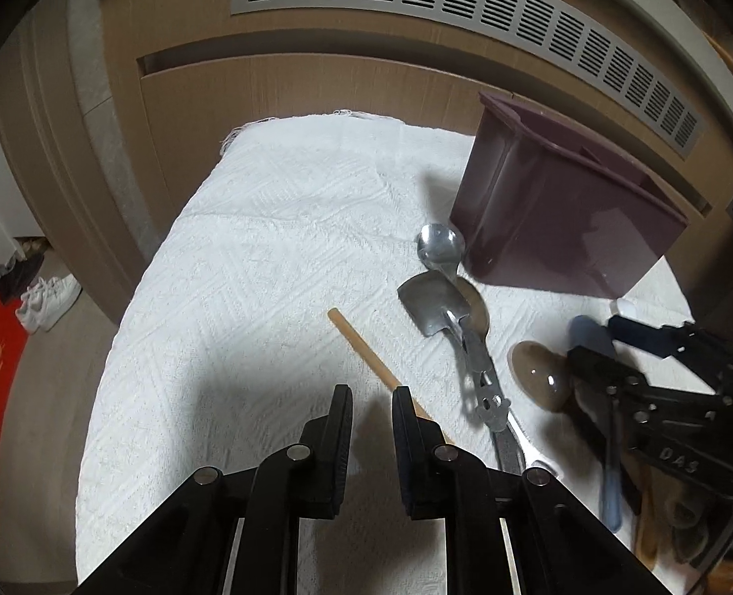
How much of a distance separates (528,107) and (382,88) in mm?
158

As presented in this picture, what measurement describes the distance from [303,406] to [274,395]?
0.049 feet

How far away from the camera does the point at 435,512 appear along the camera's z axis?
0.06 m

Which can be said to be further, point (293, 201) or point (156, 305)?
point (293, 201)

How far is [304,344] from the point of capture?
0.499 feet

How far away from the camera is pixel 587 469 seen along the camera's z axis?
12.4 cm

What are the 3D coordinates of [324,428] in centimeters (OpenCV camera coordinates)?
(-1.3, 4.0, 8.7)

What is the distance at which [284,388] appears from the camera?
13.8cm

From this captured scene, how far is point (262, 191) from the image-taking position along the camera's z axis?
0.22 metres

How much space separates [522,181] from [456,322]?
0.09 metres

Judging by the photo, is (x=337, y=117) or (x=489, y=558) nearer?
(x=489, y=558)

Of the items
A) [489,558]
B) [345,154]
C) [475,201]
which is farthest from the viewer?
[345,154]

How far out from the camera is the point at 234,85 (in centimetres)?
24.9

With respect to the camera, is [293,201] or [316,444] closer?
[316,444]

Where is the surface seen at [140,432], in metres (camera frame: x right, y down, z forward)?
(-0.116, 0.067, 0.112)

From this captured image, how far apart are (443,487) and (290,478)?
0.131 feet

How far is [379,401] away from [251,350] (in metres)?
0.07

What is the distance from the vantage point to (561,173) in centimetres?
11.5

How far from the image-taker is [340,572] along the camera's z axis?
9.1cm

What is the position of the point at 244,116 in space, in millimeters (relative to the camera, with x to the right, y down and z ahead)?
(-139, -208, 283)

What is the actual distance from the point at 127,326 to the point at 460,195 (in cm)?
24.1

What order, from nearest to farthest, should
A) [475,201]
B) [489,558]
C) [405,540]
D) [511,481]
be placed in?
1. [489,558]
2. [511,481]
3. [405,540]
4. [475,201]

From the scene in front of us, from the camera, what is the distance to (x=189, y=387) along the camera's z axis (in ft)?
0.43
